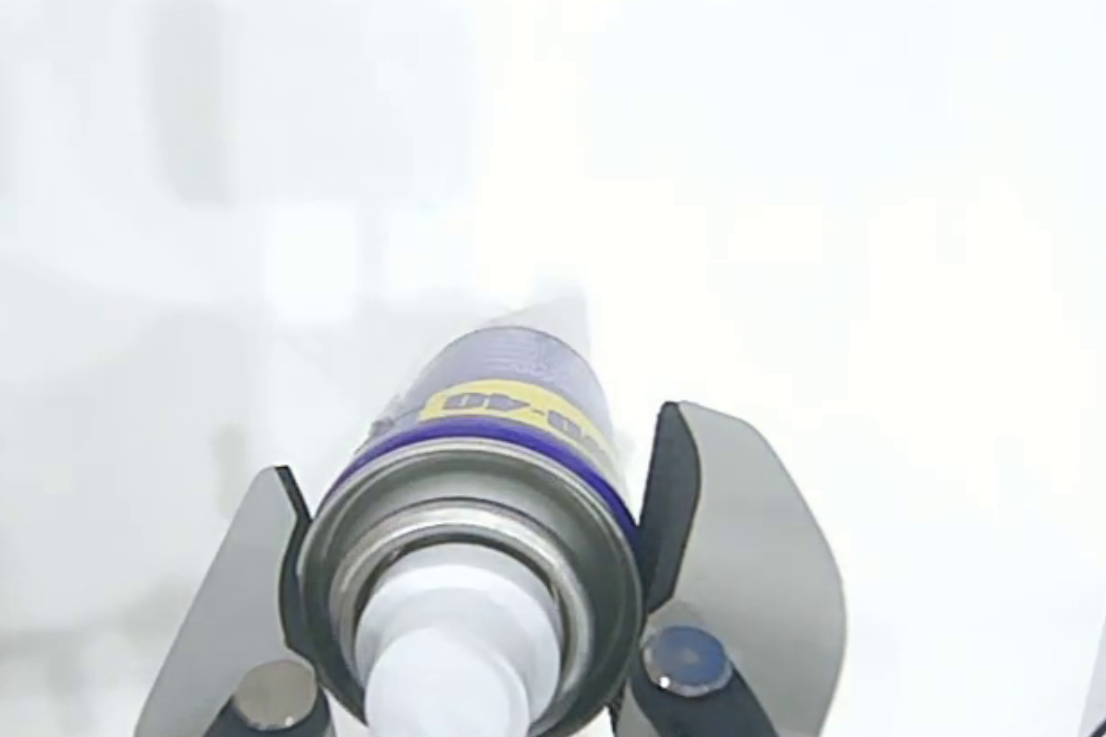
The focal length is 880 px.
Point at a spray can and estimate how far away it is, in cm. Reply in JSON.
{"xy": [472, 604], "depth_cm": 8.4}
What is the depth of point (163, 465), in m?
0.21
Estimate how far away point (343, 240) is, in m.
0.20
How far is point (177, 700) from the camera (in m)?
0.09
